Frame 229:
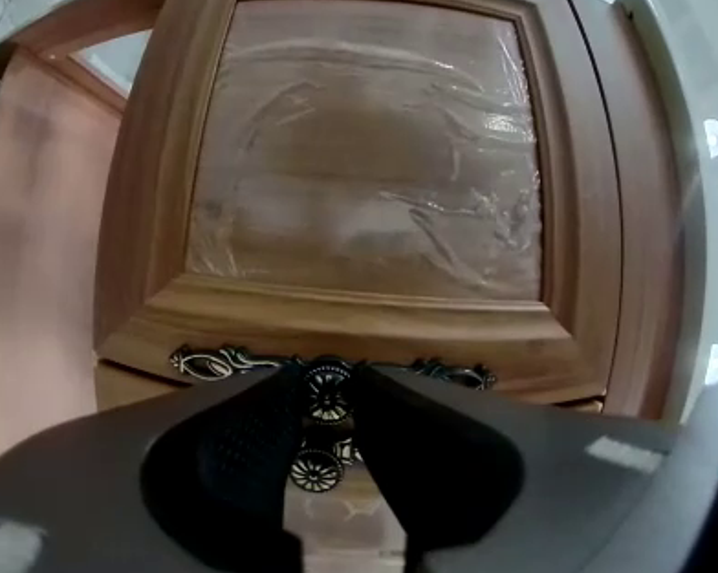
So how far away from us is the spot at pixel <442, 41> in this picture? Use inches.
4.5 inches
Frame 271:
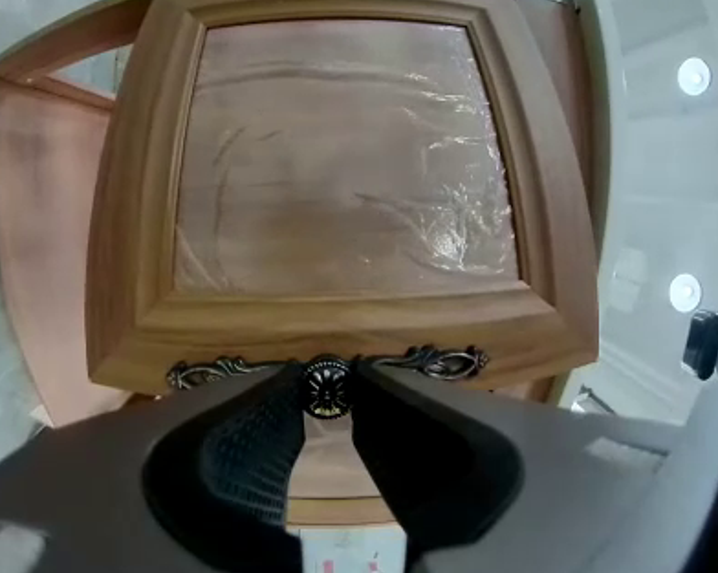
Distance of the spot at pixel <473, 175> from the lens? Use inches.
5.2 inches
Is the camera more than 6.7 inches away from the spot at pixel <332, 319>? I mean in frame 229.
No
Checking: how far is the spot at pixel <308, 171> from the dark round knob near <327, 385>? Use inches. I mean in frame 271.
3.8 inches
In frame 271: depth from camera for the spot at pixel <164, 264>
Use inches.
4.6 inches
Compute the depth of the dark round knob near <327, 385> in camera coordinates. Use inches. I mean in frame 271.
4.2 inches
